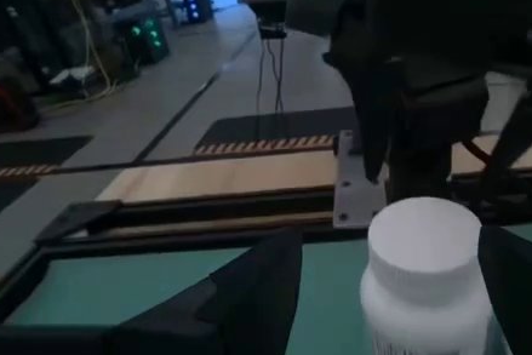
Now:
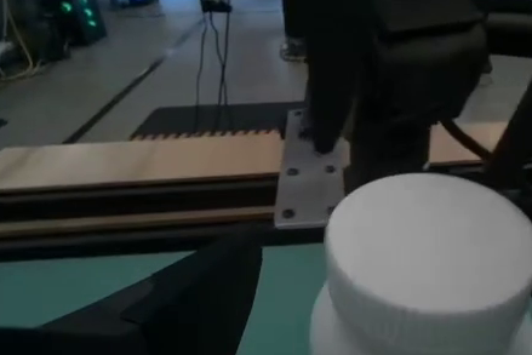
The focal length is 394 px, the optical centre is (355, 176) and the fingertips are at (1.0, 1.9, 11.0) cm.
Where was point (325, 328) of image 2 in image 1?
[371, 285]
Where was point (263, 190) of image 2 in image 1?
[324, 198]
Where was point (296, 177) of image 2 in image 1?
[348, 188]
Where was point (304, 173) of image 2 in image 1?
[355, 185]
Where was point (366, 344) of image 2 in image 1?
[393, 290]
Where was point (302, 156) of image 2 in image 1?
[352, 171]
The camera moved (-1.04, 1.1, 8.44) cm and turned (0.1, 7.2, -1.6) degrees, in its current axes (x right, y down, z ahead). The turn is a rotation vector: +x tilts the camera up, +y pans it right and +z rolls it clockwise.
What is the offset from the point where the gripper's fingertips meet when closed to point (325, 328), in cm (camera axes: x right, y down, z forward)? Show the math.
In image 1: (371, 285)
Lens distortion: small
Without the rotation = (371, 285) rotated by (-0.1, -7.2, 1.6) degrees = (318, 286)
Parallax in y = 286 − 328 = -42 px
Pixels from centre = 286 − 176 = 110 px
Depth = (focal length × move down − pixels from centre × move ahead) / parallax = (394 × 1.1 − 110 × 8.44) / (-42) = (433.4 − 928.4) / (-42) = -495 / (-42) = 11.8 cm
Right of the camera = (x − centre x) × depth / focal length = (325 − 355) × 11.8 / 394 = -0.9 cm
Down from the camera = (y − centre y) × depth / focal length = (328 − 176) × 11.8 / 394 = 4.6 cm
From the fingertips = (right, down, depth) − fingertips = (-0.9, 4.6, 11.8) − (1.0, 1.9, 11.0) = (-1.9, 2.7, 0.8) cm
If I closed now, would that point be between the fingertips? no
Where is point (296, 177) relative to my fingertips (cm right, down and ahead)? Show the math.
In image 1: (348, 188)
Lens distortion: small
Without the rotation = (348, 188) rotated by (-0.1, -7.2, 1.6) degrees = (298, 188)
Parallax in y = 188 − 177 = 11 px
Pixels from centre = 188 − 176 = 12 px
Depth = (focal length × move down − pixels from centre × move ahead) / parallax = (394 × 1.1 − 12 × 8.44) / 11 = (433.4 − 101.28) / 11 = 332.12 / 11 = 30.2 cm
Right of the camera = (x − centre x) × depth / focal length = (296 − 355) × 30.2 / 394 = -4.5 cm
Down from the camera = (y − centre y) × depth / focal length = (177 − 176) × 30.2 / 394 = 0.1 cm
From the fingertips = (right, down, depth) − fingertips = (-4.5, 0.1, 30.2) − (1.0, 1.9, 11.0) = (-5.5, -1.8, 19.2) cm
If I closed now, would that point be between the fingertips? no
